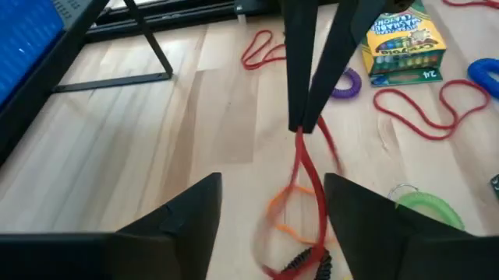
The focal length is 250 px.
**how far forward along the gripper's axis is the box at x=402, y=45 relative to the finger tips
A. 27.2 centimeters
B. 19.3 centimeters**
B

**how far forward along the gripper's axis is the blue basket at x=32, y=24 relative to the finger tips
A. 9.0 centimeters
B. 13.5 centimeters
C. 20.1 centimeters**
A

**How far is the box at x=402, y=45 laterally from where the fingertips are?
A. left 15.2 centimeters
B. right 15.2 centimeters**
B

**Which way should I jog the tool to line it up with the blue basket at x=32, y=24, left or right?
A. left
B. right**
A

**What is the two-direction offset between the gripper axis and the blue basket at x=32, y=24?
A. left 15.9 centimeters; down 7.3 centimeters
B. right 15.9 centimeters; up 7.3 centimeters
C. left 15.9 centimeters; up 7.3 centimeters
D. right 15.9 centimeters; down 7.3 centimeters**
C

